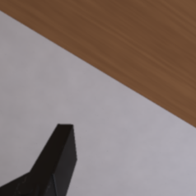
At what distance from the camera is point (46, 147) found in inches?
4.68

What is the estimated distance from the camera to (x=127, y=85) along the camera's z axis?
1.182 ft

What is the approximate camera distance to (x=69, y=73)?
4.262 feet

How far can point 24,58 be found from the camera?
1.29m

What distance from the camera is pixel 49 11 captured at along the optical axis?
0.32m

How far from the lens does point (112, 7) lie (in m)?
0.31

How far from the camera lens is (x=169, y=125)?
137.6 centimetres

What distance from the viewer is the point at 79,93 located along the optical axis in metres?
1.35

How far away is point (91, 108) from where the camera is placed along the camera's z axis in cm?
138.6
